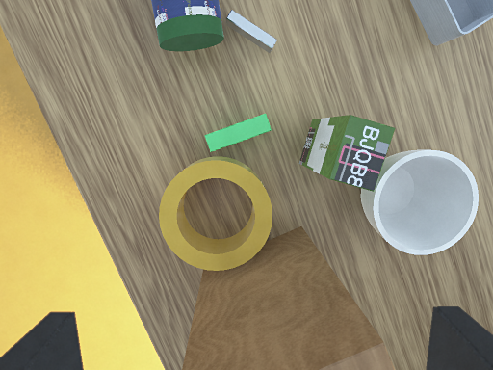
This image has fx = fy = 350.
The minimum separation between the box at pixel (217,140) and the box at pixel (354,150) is 1.7in.
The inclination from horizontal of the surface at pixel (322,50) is 0 deg.
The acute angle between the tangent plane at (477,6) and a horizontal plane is 90 deg.
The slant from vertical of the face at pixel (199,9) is 64 deg.
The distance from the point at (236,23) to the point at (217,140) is 4.4in.
